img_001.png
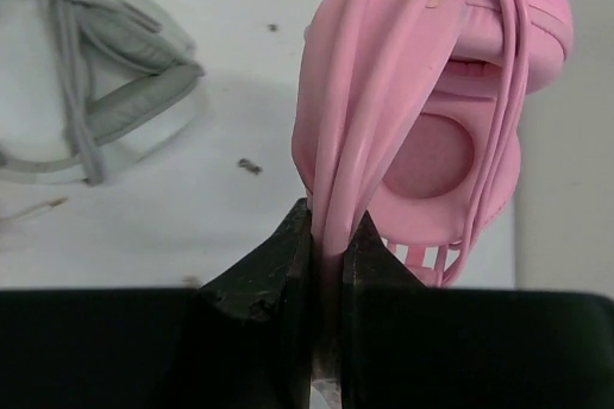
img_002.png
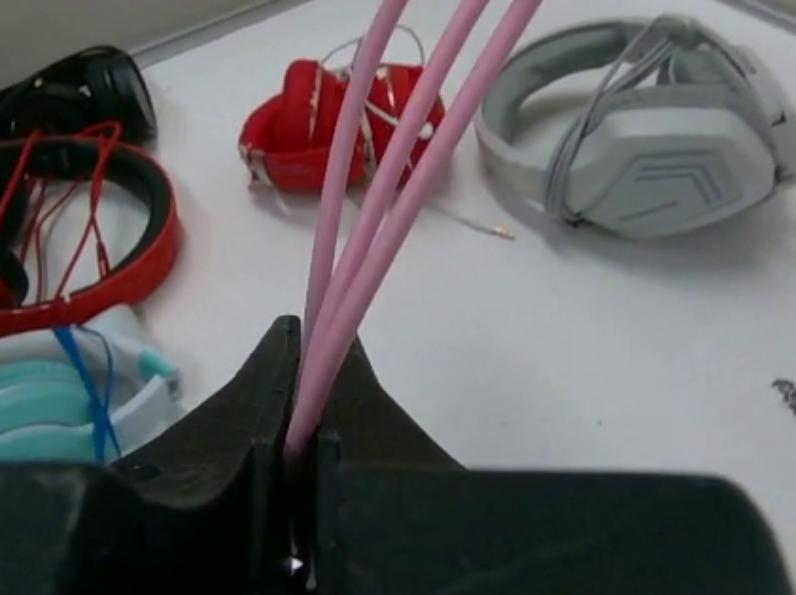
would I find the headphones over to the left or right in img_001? left
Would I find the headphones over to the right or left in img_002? right
